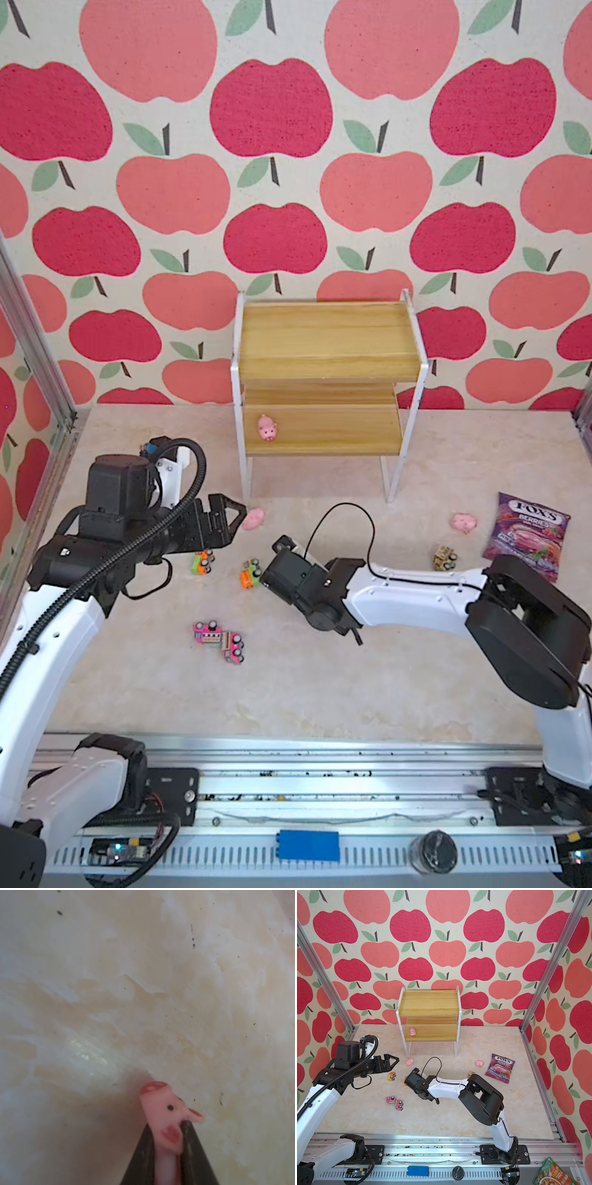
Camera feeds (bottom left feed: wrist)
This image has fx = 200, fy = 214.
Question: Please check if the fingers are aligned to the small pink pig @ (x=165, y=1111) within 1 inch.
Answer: yes

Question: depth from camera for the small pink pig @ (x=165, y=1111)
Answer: 3.6 inches

